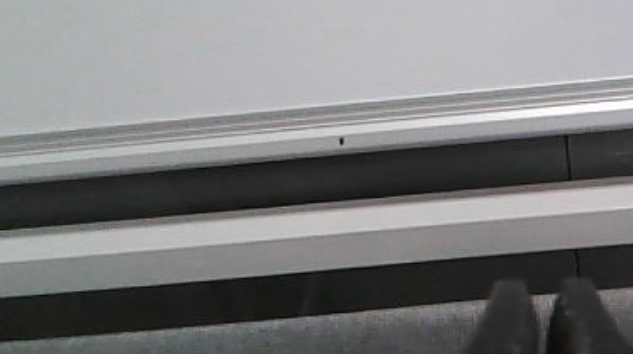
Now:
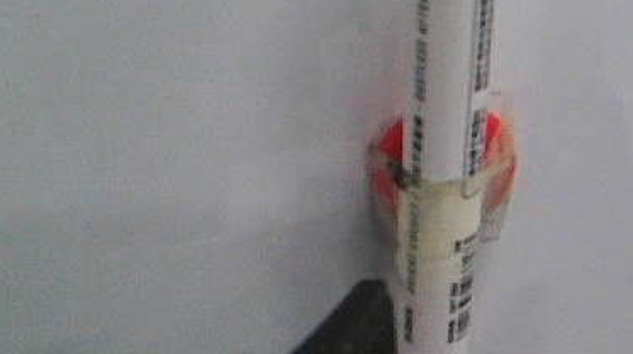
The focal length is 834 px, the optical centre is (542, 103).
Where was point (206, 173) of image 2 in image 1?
out of view
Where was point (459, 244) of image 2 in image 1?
out of view
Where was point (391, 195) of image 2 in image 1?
out of view
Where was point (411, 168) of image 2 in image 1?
out of view
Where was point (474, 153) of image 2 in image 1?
out of view
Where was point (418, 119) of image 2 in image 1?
out of view
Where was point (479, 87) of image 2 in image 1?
out of view
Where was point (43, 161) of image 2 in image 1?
out of view
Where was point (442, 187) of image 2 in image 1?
out of view
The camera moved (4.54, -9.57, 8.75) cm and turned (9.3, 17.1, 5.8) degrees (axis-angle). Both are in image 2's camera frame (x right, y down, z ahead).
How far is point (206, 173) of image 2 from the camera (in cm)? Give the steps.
In image 1: out of view, so can't triangulate
Depth by eye ≈ 17.2 cm
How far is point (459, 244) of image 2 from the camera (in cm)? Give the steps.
In image 1: out of view, so can't triangulate
Depth by eye ≈ 16.1 cm
